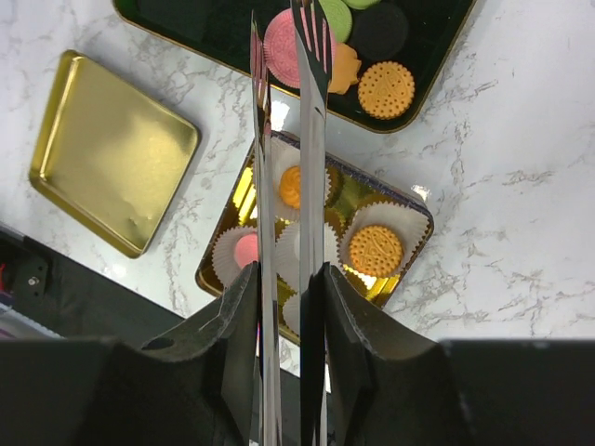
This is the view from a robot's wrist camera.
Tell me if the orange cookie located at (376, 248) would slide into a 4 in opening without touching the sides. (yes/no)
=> Yes.
